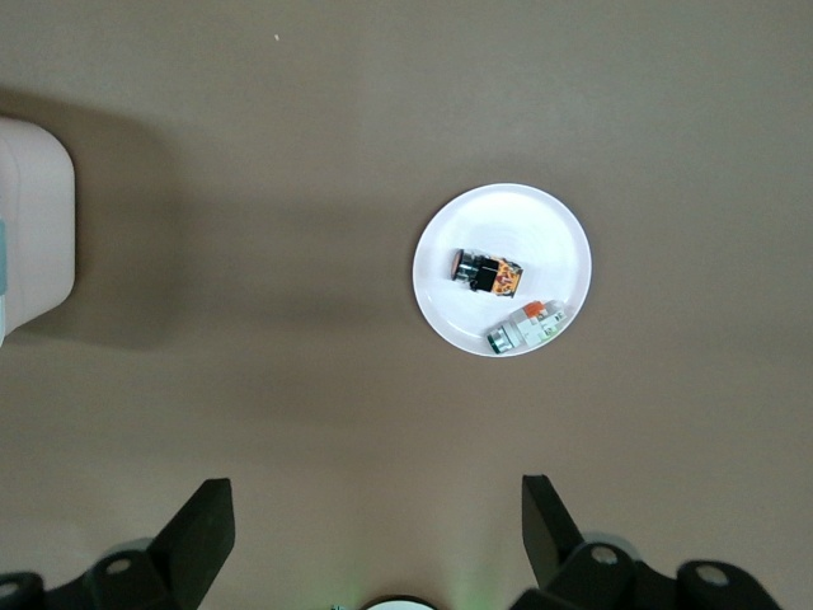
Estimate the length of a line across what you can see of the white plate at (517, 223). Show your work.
True size ≈ 18.3 cm
Opposite edges: (416, 293), (586, 240)
Apparent size = √((586 − 416)² + (293 − 240)²) = 178 px
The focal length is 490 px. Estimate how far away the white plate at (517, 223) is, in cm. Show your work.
Depth = focal length × true size ÷ apparent size = 490 × 18.3 ÷ 178 = 50.4 cm
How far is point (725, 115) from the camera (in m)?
0.478
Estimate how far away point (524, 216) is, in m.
0.507
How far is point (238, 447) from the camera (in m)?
0.598
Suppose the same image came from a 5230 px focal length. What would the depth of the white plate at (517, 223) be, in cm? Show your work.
Depth = focal length × true size ÷ apparent size = 5230 × 18.3 ÷ 178 = 537.7 cm
